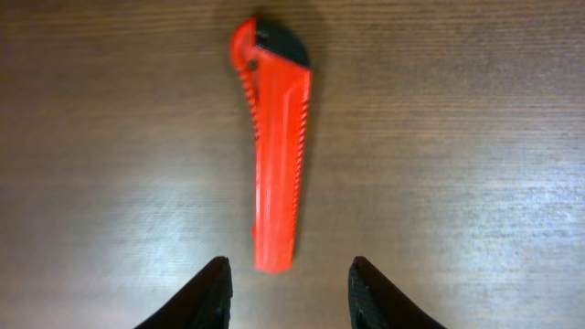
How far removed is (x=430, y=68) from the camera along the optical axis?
0.143 metres

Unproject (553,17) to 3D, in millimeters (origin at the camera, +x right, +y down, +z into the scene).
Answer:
(116, -66, 131)

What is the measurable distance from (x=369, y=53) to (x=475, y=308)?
0.601 ft

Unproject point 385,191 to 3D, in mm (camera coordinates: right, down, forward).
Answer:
(53, 15, 170)

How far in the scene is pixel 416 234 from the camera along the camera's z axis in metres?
0.179

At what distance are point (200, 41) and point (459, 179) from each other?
6.10 inches

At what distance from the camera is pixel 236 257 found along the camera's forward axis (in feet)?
0.644

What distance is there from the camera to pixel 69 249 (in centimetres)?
20.4

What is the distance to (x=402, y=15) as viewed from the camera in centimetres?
13.4

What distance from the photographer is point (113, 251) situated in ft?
0.664

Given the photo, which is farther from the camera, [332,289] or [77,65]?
[332,289]

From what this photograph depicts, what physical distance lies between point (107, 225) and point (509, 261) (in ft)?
0.845

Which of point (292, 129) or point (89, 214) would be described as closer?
point (292, 129)

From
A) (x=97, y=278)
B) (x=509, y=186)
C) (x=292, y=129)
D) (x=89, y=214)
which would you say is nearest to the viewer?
(x=292, y=129)

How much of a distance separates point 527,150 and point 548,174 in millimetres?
20

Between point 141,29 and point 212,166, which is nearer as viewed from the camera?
point 141,29

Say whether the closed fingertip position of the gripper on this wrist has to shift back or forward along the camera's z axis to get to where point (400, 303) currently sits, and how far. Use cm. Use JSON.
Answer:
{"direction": "back", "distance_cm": 3.2}

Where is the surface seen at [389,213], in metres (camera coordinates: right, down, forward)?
(0.057, 0.028, 0.175)

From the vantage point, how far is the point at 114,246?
20.0 cm

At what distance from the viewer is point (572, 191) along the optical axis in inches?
6.36

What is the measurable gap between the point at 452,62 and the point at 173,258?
0.663ft

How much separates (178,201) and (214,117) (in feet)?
0.197

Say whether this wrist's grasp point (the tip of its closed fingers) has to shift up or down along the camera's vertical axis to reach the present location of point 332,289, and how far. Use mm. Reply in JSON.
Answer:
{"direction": "down", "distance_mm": 50}

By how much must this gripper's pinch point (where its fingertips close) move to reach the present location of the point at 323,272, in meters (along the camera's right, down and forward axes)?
(0.021, 0.037, 0.101)

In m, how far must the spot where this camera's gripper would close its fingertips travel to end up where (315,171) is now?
0.080

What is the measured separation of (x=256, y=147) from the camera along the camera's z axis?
0.151 m

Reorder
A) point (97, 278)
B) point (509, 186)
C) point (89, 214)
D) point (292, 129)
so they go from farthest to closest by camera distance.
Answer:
point (97, 278), point (89, 214), point (509, 186), point (292, 129)
